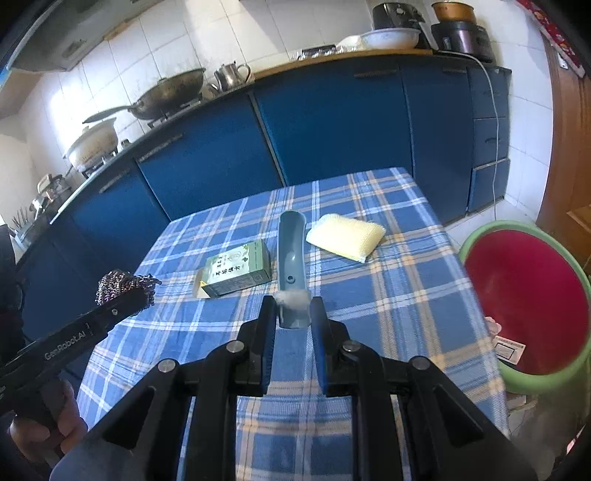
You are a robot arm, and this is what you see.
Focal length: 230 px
### Tell me whether the yellow sponge is left or right of the small box near x=245, y=266 in the image. Format: JSON
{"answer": "right"}

### If the robot picked up the wok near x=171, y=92 and carried it to the small box near x=245, y=266, would that object end up farther from the camera or closer to it than where it started? Format: JSON
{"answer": "closer"}

### To get to the yellow sponge, must the wok move right or left in the picture? Format: JSON
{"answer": "right"}

### Is the yellow sponge under 2.5 centimetres across? Format: JSON
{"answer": false}

### Toward the yellow sponge, does the wok need to move up or down in the image? Format: JSON
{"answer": "down"}

### To bring the small box near x=245, y=266 over to the wok, does the robot need to move it down or up in the image? Format: JSON
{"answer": "up"}

### in terms of distance from the camera, is the yellow sponge farther or closer than the wok? Format: JSON
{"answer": "closer"}

